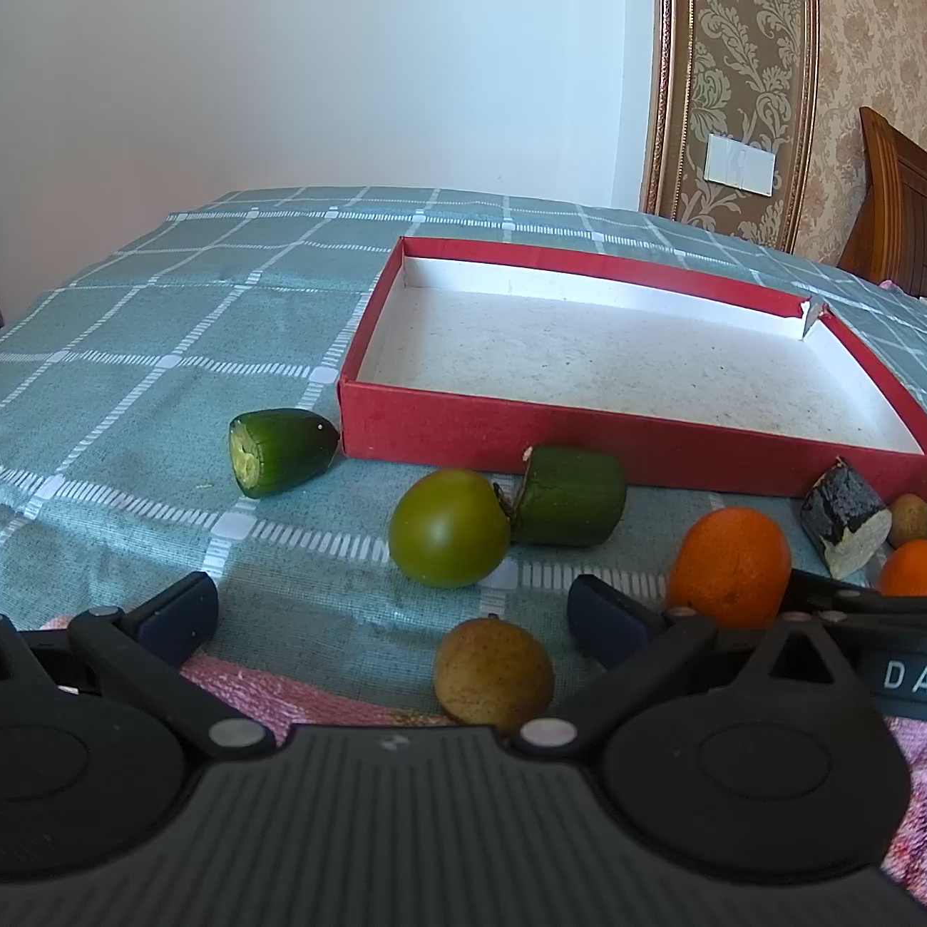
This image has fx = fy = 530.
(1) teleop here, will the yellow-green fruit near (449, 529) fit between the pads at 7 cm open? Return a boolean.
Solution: True
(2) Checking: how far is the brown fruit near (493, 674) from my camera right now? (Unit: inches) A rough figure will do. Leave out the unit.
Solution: 4
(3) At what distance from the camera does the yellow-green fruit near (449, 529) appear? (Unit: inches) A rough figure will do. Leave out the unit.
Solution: 6
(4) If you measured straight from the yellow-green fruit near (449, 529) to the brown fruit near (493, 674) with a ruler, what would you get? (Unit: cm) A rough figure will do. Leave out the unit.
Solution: 4
